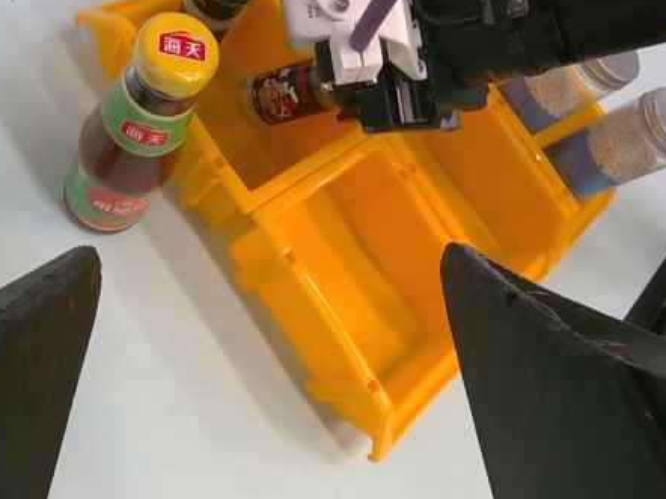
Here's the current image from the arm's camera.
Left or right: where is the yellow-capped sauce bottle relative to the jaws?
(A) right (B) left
(B) left
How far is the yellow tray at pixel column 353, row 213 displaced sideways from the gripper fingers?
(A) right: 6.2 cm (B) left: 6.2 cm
(A) right: 6.2 cm
